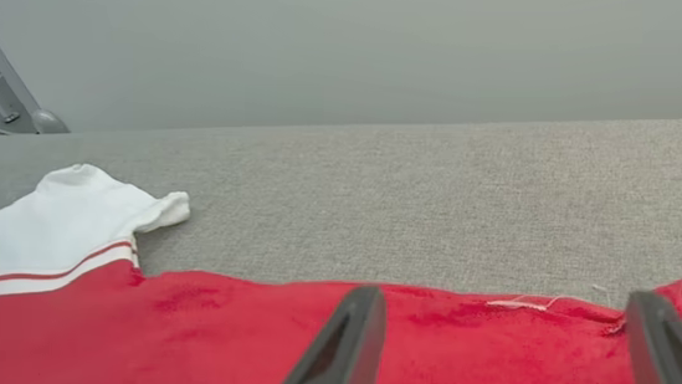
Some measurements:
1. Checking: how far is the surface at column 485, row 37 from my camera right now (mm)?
593 mm
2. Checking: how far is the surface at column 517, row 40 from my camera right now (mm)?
581 mm
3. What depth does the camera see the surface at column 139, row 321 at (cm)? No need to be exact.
31 cm
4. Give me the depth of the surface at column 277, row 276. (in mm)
322 mm
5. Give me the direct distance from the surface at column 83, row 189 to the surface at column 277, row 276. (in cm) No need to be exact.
17 cm
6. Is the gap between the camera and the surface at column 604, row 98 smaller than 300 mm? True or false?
false
